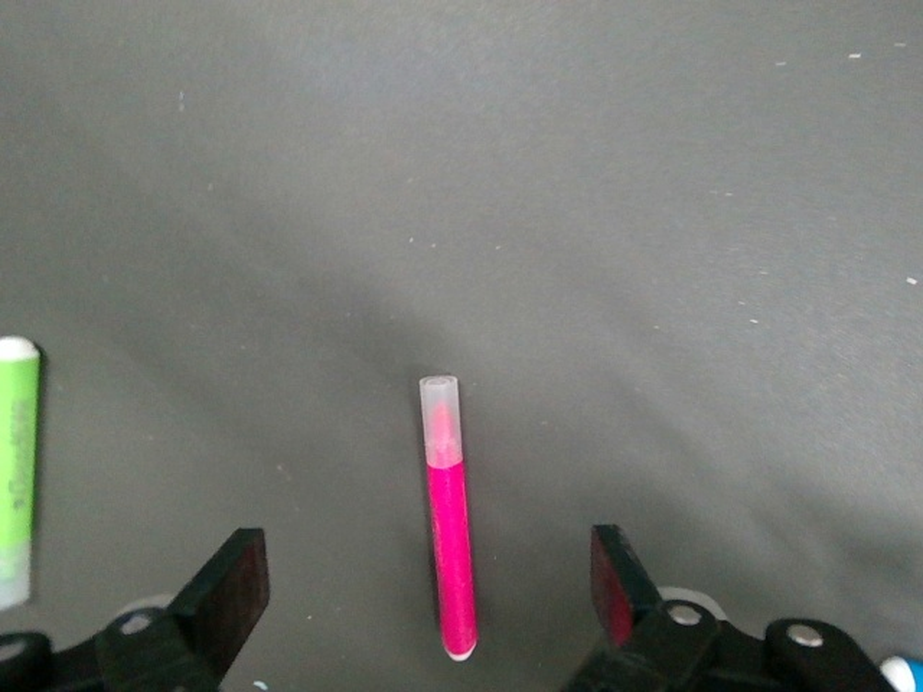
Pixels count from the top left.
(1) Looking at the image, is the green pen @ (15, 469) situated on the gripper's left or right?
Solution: Hmm, left.
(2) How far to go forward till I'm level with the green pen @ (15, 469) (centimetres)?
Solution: 7.9 centimetres.
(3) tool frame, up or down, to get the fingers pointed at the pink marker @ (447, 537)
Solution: Shift down.
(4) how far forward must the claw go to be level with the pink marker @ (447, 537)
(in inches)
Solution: Around 2.7 inches to go.
